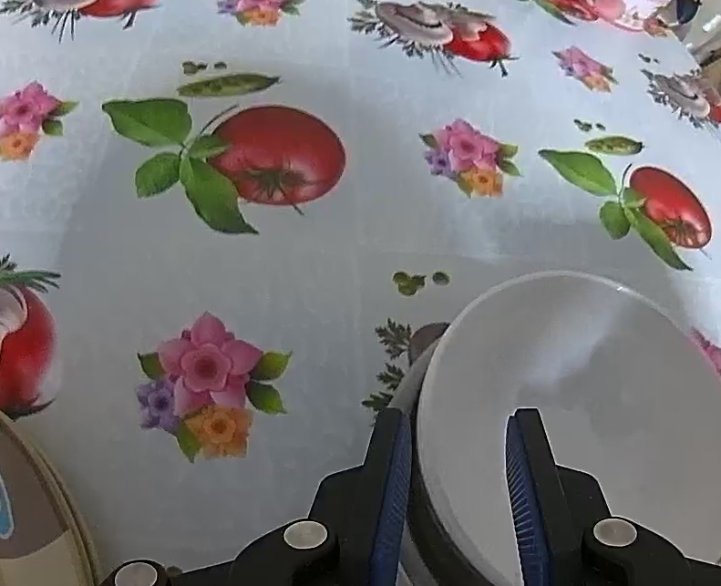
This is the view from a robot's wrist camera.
<question>10 centimeters: is the point at column 332, row 209 farther than that from the camera? Format: JSON</question>
<answer>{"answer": true}</answer>
<question>How far does the camera sit from the point at column 99, row 401? (in centimetres) Format: JSON</question>
<answer>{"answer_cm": 19.2}</answer>
<question>What's the distance to the point at column 250, row 350 from the camera position? (in centimetres) Format: JSON</question>
<answer>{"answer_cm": 21.5}</answer>
<question>Check which of the point at column 211, row 520 and the point at column 373, row 229 is farther from the camera. Format: JSON</question>
<answer>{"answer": "point at column 373, row 229"}</answer>
<question>Say whether the point at column 616, row 249 sits closer to the lens than the point at column 392, row 544 does. Format: JSON</question>
<answer>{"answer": false}</answer>
